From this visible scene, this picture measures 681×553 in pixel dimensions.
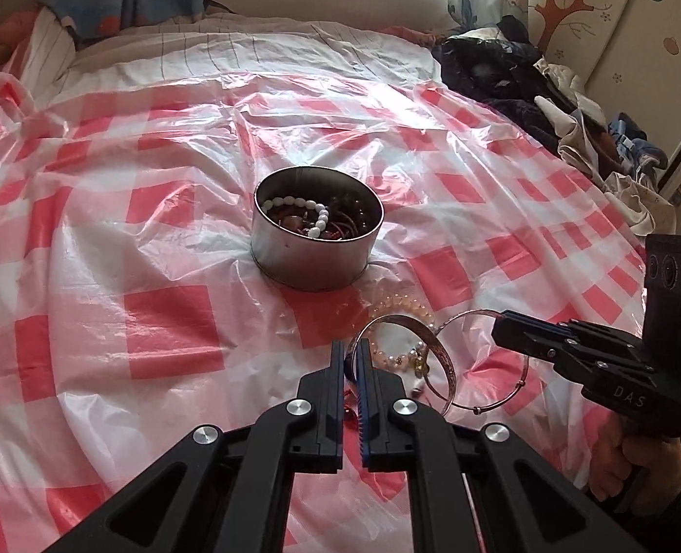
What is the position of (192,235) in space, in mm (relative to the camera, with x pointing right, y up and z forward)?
(-106, 29, 196)

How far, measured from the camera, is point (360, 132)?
1.193 feet

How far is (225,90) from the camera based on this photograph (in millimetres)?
356

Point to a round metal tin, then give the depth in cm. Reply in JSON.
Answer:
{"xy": [316, 257], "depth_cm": 19.3}

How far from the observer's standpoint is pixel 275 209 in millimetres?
234

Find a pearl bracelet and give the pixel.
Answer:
(396,360)

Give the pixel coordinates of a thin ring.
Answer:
(476,411)

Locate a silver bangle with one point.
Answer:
(437, 360)

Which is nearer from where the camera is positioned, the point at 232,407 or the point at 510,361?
the point at 232,407

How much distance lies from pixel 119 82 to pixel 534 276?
0.717 m

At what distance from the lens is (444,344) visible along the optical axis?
21.6 cm

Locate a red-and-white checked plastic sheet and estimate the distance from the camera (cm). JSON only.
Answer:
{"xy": [152, 199], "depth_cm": 19.6}

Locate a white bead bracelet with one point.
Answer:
(321, 216)

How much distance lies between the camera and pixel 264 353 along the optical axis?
0.170 meters

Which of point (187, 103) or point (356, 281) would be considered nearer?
point (356, 281)

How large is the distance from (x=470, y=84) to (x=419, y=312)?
2.533ft

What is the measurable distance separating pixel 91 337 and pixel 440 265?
0.882 feet

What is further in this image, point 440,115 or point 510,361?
point 440,115

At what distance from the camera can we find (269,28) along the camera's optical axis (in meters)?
0.612

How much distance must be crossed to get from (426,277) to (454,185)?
15.9 centimetres

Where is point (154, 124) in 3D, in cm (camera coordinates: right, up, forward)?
(-21.9, 17.7, 27.1)

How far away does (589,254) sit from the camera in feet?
1.092

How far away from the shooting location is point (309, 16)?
75.1cm
